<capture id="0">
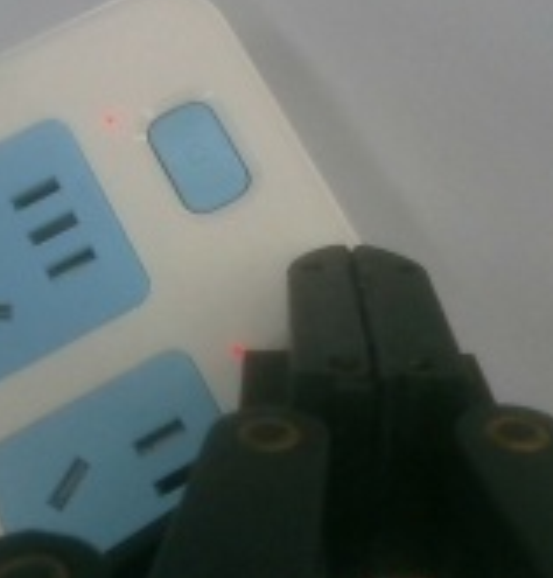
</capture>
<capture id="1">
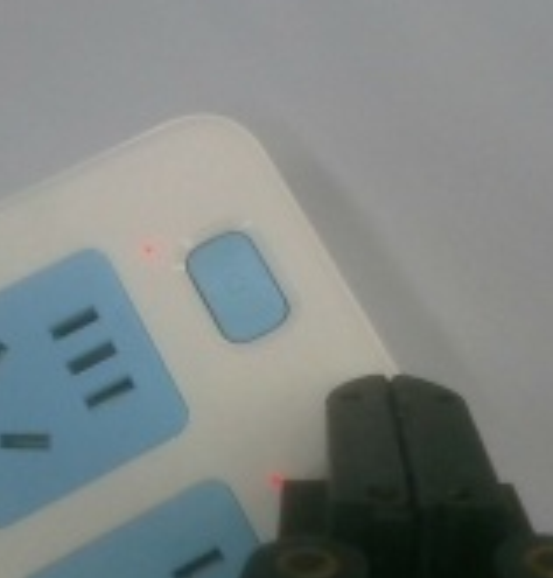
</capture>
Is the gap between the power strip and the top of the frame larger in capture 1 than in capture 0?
yes
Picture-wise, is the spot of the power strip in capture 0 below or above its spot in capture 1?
above
